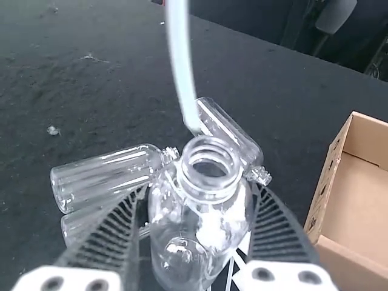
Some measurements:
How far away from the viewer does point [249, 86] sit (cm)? 34.0
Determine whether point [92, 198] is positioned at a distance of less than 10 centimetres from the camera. No.
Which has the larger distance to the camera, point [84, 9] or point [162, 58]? point [84, 9]
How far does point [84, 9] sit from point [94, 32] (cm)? 7.0
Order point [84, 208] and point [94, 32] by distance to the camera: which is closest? point [84, 208]
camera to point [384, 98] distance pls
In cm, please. 33.2
